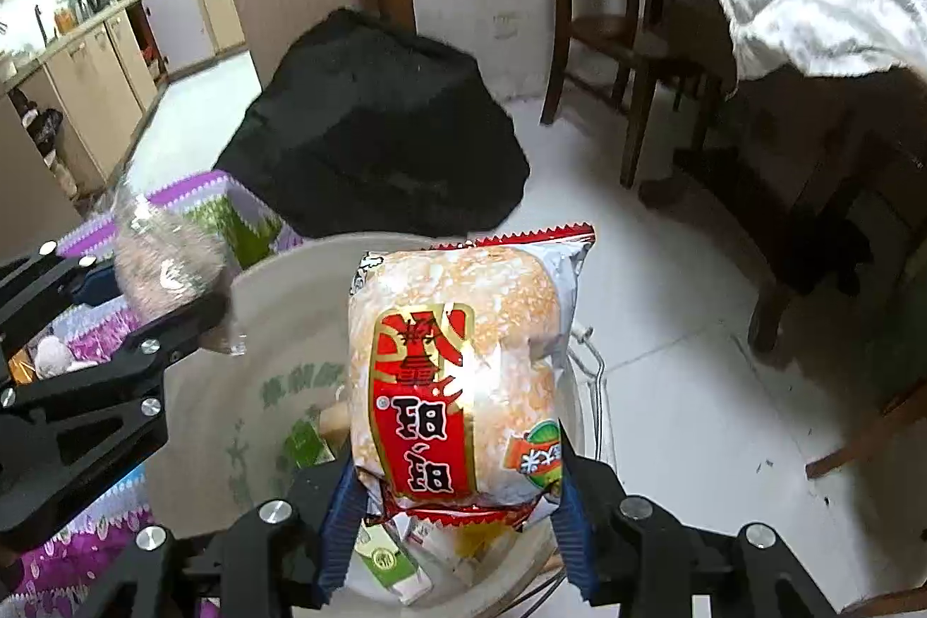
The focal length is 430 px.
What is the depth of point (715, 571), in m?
0.060
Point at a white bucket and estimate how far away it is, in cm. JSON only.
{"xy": [231, 410], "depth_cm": 27.9}
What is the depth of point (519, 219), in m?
1.093
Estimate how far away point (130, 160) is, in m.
1.632
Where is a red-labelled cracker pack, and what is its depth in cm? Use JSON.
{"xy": [458, 334], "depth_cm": 9.5}
